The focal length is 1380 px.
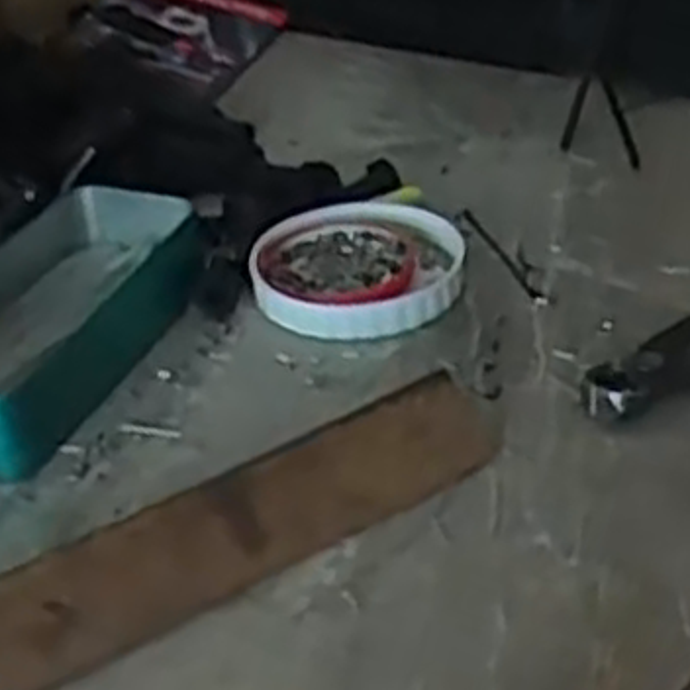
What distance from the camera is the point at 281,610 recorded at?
43.2cm

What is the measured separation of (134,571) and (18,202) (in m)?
0.227

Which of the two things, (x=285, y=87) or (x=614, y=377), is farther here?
(x=285, y=87)

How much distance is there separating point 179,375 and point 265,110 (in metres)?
0.280

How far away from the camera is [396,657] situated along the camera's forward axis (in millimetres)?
408

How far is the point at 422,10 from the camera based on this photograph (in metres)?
0.887

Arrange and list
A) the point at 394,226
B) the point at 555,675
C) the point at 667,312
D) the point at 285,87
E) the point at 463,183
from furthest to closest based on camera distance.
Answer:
the point at 285,87 > the point at 463,183 > the point at 394,226 > the point at 667,312 > the point at 555,675

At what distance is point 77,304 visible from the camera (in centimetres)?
58.3

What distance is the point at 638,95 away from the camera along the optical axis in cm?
74.1

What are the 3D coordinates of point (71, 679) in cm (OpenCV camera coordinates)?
(-8.2, 10.0, 41.2)

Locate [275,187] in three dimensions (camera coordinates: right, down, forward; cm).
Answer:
(-3.2, -7.4, 65.4)

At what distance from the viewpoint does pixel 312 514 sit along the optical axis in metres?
0.458

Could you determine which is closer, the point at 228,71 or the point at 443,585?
the point at 443,585

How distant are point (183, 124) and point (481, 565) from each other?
0.379 m

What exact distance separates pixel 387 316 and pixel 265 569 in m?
0.148

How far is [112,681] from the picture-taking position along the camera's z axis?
1.348 feet

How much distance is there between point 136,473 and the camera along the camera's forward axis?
50.1cm

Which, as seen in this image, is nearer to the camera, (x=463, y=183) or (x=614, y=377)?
(x=614, y=377)

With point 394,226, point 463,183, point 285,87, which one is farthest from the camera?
point 285,87

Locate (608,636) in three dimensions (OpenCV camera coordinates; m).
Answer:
(0.080, 0.088, 0.409)

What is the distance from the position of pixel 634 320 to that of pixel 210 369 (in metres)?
0.172

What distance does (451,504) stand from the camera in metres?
0.466

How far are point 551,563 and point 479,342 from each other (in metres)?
0.131
